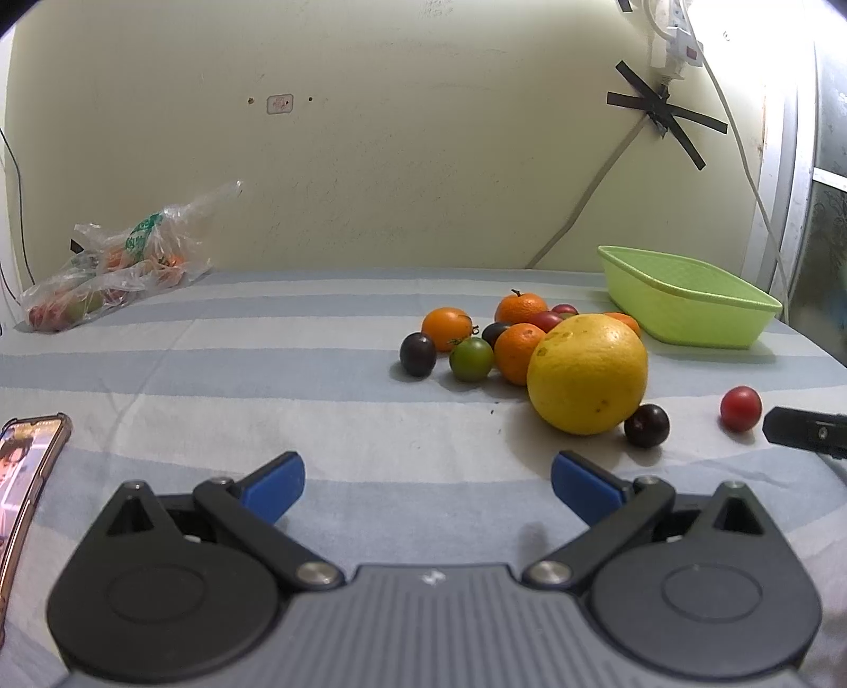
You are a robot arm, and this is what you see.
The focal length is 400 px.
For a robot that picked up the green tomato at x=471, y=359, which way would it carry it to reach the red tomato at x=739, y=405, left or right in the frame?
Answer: right
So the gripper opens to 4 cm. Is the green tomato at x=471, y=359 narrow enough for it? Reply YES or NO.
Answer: YES
